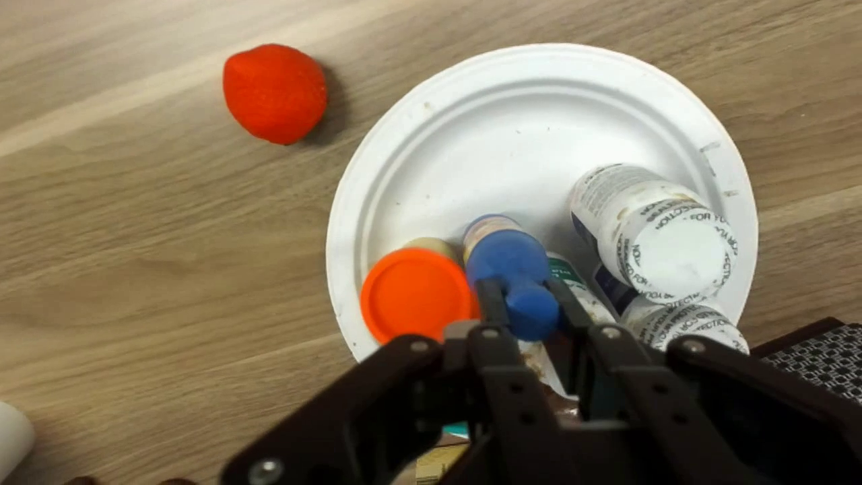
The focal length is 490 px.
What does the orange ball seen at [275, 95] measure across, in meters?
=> Roughly 0.044 meters
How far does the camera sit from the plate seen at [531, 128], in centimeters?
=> Roughly 25.0 centimeters
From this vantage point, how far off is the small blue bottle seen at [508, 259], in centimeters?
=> Roughly 18.1 centimeters
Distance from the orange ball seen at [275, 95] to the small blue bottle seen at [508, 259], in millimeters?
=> Roughly 120 millimeters
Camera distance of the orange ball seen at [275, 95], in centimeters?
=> Roughly 21.0 centimeters
